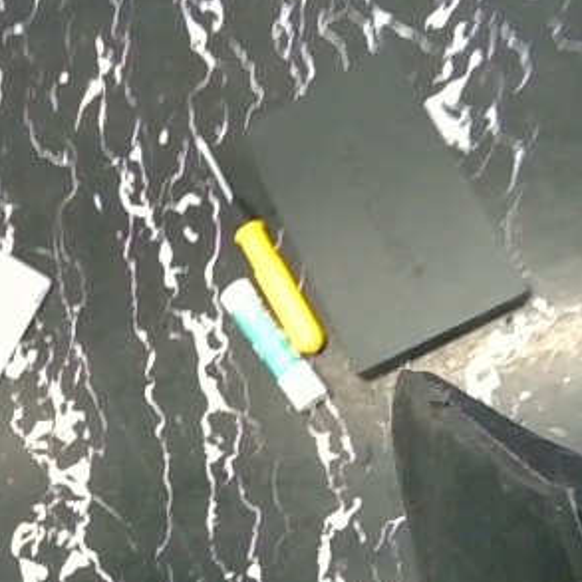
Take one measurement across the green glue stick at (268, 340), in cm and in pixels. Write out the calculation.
True span ≈ 8.2 cm
Edges: (230, 287), (315, 404)
Apparent span = √((315 - 230)² + (404 - 287)²) = 145 px
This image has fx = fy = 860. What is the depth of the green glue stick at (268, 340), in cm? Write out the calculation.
Depth = focal length · true span / apparent span = 860 · 8.2 / 145 = 48.6 cm
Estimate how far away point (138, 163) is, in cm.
55.5
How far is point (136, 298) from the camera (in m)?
0.538
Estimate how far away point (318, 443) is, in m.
0.481
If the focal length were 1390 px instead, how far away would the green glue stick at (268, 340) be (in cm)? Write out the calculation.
Depth = focal length · true span / apparent span = 1390 · 8.2 / 145 = 78.6 cm
